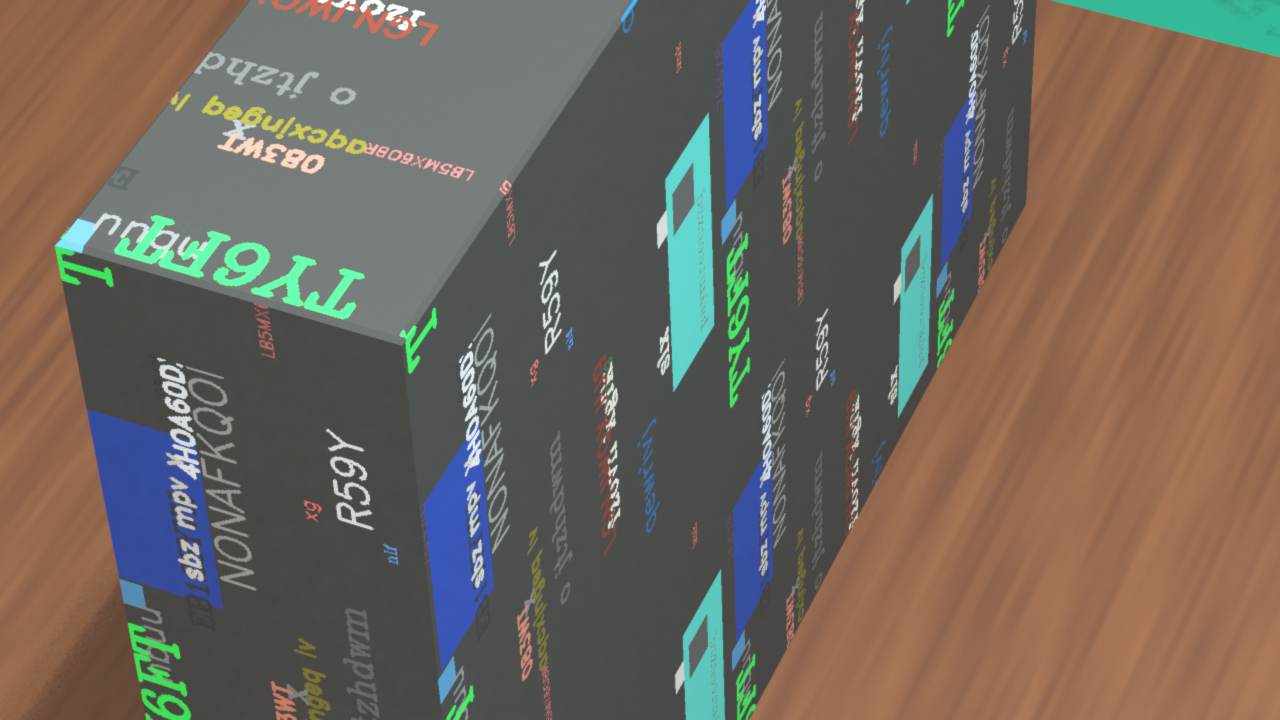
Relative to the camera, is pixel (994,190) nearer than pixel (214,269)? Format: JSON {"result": false}
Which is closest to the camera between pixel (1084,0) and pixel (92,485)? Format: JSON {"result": "pixel (92,485)"}
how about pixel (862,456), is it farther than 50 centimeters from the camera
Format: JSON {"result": true}
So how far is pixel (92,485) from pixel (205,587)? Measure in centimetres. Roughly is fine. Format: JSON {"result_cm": 22}
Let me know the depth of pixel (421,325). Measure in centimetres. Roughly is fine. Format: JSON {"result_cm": 53}
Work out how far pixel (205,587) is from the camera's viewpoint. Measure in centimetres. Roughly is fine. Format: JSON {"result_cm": 58}
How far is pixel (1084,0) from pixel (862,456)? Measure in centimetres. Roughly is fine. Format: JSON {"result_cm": 164}
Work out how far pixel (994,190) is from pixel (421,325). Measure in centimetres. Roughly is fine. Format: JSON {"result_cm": 31}
